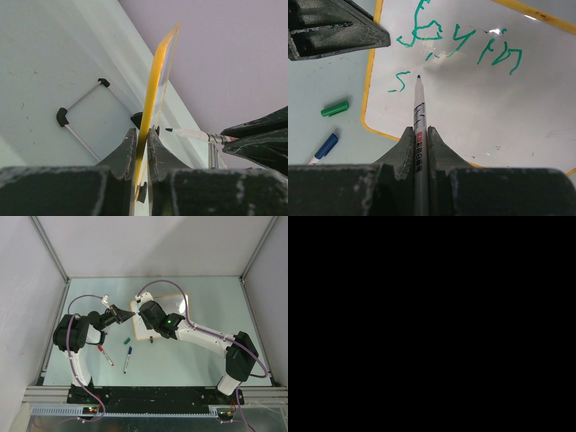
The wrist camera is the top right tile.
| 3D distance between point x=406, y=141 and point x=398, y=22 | 0.116 meters |
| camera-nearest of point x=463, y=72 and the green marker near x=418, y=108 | the green marker near x=418, y=108 |
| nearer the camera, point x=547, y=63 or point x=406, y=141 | point x=406, y=141 |
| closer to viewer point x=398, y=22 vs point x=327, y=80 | point x=398, y=22 |
